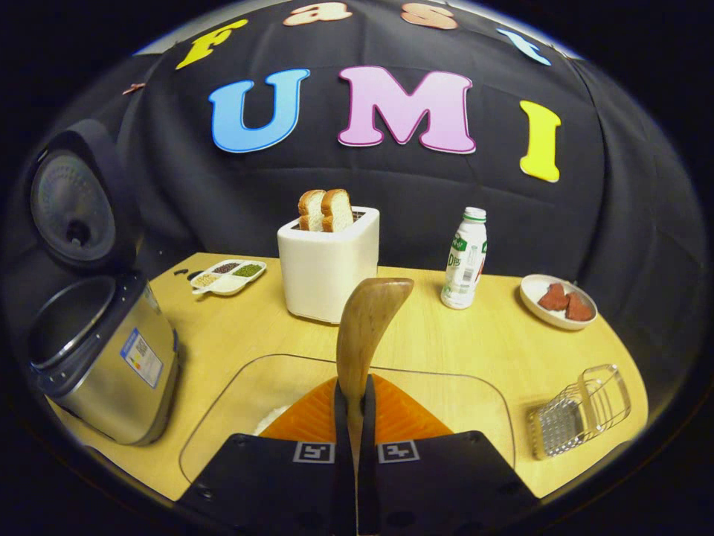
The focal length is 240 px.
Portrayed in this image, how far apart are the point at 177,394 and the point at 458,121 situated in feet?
2.789

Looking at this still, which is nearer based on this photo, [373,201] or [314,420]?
[314,420]

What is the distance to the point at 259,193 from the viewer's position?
61.4 centimetres

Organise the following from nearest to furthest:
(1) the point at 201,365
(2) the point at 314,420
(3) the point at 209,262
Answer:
(2) the point at 314,420
(1) the point at 201,365
(3) the point at 209,262

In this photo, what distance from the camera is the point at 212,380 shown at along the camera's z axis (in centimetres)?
24.8

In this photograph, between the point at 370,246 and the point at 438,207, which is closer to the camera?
the point at 370,246

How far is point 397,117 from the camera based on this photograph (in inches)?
19.48

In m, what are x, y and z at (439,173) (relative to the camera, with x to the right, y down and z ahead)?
(0.213, -0.278, 0.551)

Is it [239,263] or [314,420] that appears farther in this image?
[239,263]

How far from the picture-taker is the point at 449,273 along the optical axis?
1.324 ft

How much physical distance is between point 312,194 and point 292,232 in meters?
0.079

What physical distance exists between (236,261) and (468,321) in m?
0.564

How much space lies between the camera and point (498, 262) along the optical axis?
639 mm

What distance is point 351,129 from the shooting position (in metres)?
0.521

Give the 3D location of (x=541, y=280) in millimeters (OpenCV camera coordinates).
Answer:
(447, 30, 456)

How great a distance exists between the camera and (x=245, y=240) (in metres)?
0.681

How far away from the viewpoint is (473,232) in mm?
353

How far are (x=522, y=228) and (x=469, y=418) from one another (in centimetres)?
62.2

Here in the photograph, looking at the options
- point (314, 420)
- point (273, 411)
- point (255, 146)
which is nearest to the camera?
point (314, 420)

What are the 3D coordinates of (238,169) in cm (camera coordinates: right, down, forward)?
(-33.9, -32.5, 57.8)

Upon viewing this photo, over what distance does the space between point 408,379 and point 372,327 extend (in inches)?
8.61

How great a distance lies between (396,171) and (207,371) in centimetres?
61.9

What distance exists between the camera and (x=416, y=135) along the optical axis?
0.514 metres
